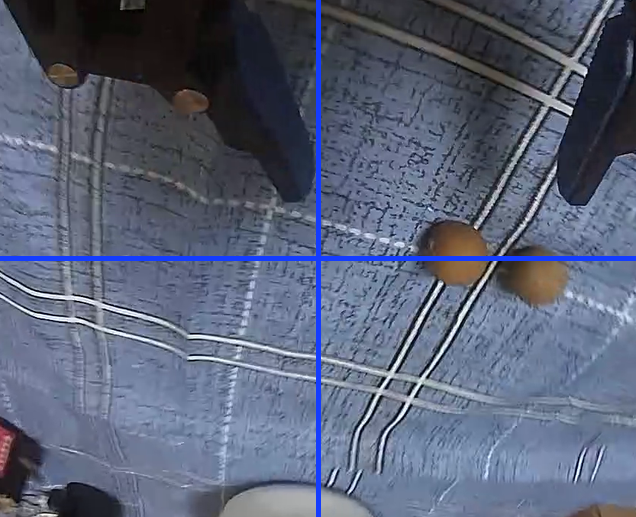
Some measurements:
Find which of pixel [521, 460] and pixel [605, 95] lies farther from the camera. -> pixel [521, 460]
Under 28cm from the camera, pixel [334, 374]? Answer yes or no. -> yes
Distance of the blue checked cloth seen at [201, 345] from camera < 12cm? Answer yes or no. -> no
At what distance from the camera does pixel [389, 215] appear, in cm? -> 16.5cm
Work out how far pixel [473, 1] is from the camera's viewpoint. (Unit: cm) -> 11.7cm
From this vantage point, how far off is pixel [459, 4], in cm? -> 11.8cm
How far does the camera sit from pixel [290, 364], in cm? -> 21.5cm
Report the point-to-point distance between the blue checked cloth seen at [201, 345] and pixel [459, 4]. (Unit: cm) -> 17.2cm
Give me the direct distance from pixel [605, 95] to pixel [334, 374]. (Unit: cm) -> 17.8cm
